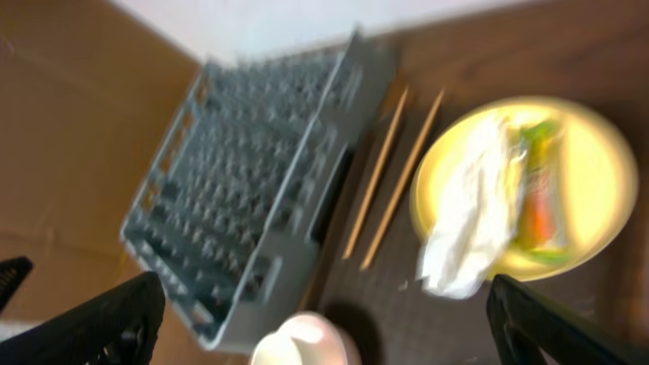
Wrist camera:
Operator: If someone accidentally deleted half the image and the part of the yellow plate at <598, 168> vanished, which half went, left or right?
Robot: right
Operator: On which side should I place a label so it stays clear of the yellow plate at <598, 168>, left or right?
Robot: left
